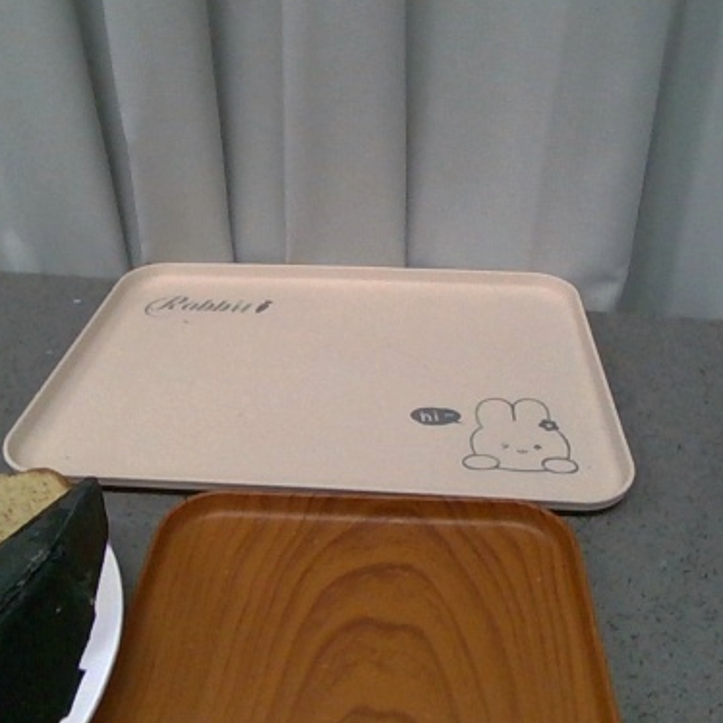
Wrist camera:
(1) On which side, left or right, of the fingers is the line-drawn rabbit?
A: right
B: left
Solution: A
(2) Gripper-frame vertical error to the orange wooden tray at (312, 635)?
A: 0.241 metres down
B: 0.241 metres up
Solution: A
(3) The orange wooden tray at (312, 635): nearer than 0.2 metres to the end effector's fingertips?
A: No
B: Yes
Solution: A
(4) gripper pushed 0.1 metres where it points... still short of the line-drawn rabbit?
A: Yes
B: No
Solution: A
